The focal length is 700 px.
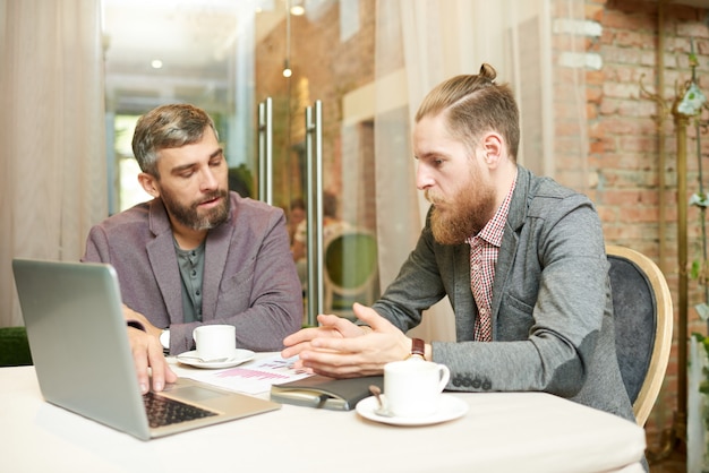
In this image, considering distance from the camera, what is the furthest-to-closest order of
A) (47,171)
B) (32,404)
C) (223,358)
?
(47,171), (223,358), (32,404)

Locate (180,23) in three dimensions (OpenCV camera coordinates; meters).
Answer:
(-0.87, -1.06, 3.50)

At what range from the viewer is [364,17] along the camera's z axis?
3.18 m

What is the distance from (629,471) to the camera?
0.93m

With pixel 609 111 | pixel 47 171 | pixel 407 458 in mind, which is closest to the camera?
pixel 407 458

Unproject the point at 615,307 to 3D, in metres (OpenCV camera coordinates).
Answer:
(0.59, 0.16, 1.60)

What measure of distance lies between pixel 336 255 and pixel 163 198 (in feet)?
4.33

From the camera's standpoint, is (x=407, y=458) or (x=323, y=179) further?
(x=323, y=179)

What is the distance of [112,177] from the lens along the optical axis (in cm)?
306

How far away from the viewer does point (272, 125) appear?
133 inches

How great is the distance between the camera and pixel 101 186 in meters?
2.57

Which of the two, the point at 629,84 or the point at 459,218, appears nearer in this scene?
the point at 459,218

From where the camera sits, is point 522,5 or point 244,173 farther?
point 244,173

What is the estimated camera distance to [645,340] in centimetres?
150

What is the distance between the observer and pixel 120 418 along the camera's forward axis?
90 cm

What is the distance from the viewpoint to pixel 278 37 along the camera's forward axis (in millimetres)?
3553

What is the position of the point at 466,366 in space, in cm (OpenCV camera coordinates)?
(18, 21, 115)

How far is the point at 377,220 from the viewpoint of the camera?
111 inches

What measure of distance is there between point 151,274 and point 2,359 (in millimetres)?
524

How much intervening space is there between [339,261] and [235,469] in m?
2.56

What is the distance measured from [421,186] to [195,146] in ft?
2.57

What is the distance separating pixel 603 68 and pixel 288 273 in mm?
1767

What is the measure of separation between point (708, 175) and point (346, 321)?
2.46 metres
